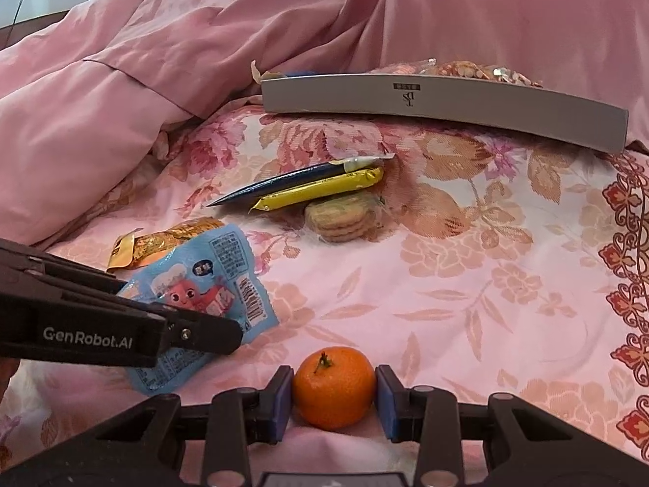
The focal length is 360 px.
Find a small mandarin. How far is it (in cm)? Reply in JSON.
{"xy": [334, 393], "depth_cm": 11.9}
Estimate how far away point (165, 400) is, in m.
0.084
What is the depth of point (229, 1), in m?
0.493
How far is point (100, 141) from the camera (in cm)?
29.2
